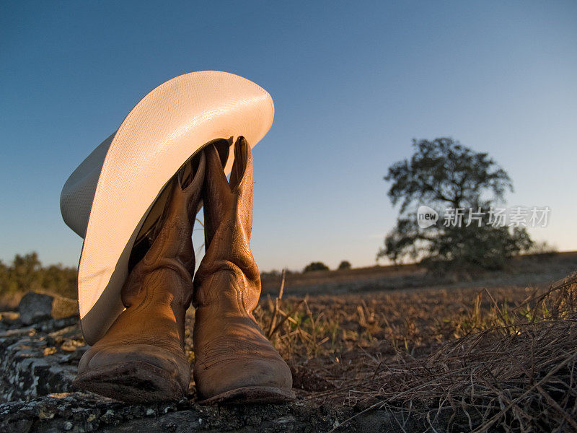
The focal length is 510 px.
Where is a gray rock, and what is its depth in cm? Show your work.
Pixel: (45, 307)
Opposite edges: (18, 308), (77, 306)
Apparent span = √((77 - 18)² + (308 - 306)²) = 59 px
Physical span ≈ 15.8 cm
Depth = focal length · physical span / apparent span = 510 · 15.8 / 59 = 136.6 cm
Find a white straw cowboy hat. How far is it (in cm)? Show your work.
Pixel: (146, 172)
Opposite edges: (81, 326), (226, 73)
Apparent span = √((226 - 81)² + (326 - 73)²) = 292 px
Physical span ≈ 32.9 cm
Depth = focal length · physical span / apparent span = 510 · 32.9 / 292 = 57.5 cm
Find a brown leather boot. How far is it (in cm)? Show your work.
Pixel: (231, 295)
Opposite edges: (212, 146), (240, 401)
Apparent span = √((240 - 212)² + (401 - 146)²) = 257 px
Physical span ≈ 30.1 cm
Depth = focal length · physical span / apparent span = 510 · 30.1 / 257 = 59.7 cm
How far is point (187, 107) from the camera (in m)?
0.600
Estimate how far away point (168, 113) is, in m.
0.577
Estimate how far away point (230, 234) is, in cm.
62.7
